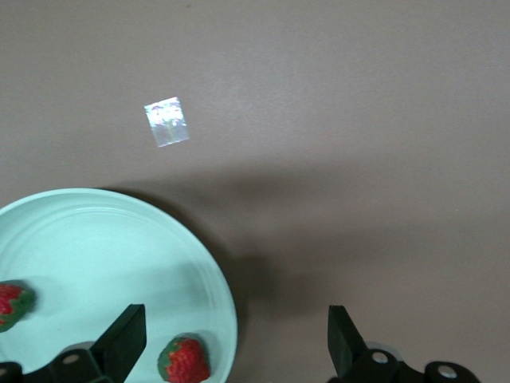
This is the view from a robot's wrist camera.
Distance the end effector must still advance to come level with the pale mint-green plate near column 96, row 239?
0.06 m
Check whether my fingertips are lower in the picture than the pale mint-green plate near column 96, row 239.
yes
